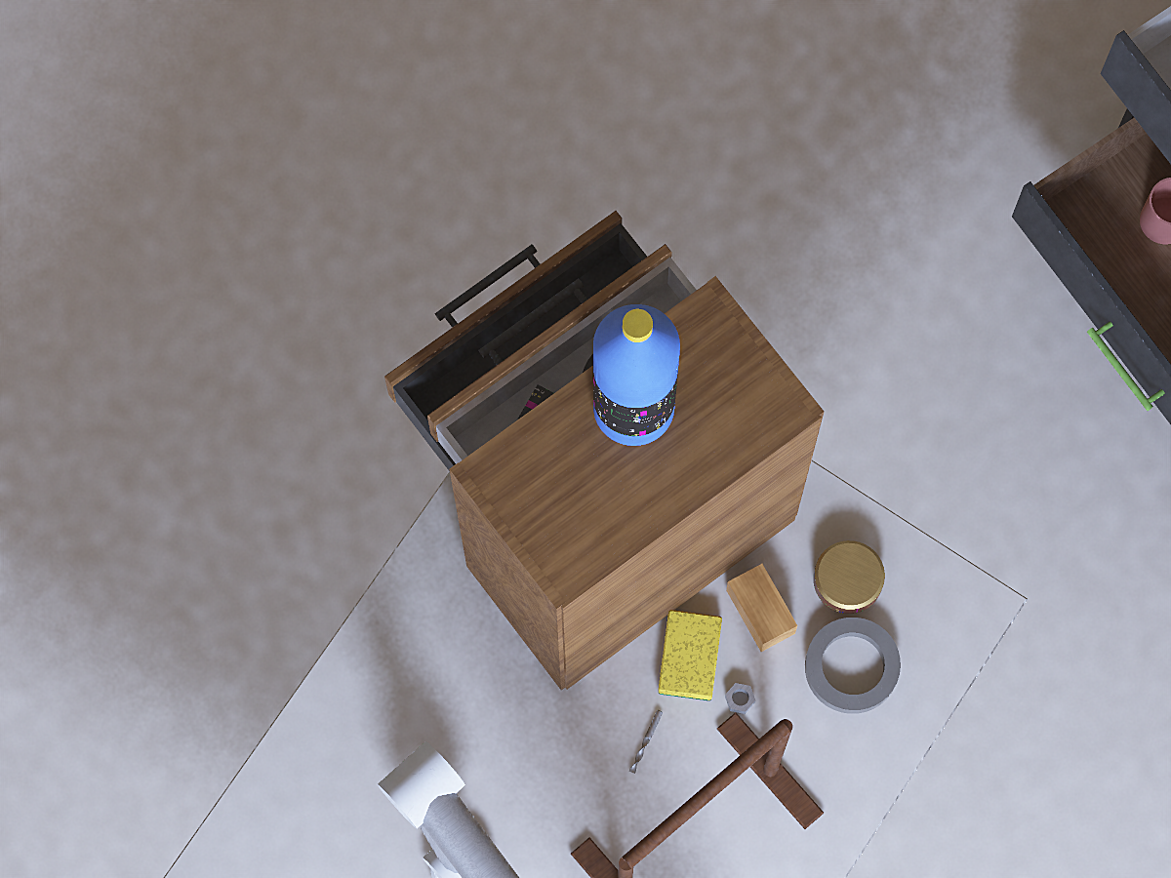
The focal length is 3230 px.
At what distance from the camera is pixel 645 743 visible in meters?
3.879

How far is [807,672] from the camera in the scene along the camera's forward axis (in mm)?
3883

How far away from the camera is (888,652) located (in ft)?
12.759

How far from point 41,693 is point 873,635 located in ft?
4.503

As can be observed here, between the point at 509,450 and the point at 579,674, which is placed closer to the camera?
the point at 509,450

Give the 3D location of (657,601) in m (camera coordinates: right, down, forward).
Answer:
(0.084, 0.191, 3.792)

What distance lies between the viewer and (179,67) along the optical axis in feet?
16.086

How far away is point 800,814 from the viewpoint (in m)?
3.852

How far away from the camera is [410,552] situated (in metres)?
3.946

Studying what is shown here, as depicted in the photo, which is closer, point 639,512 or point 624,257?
point 639,512

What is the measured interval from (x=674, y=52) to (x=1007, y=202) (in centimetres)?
55.2

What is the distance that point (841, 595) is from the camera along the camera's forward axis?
12.781ft

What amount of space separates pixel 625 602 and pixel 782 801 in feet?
1.213

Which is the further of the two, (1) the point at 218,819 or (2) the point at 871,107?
(2) the point at 871,107

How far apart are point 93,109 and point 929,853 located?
5.477 feet

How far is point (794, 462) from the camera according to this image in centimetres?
361.4

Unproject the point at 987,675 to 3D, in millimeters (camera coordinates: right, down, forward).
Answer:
(579, 341, 4663)

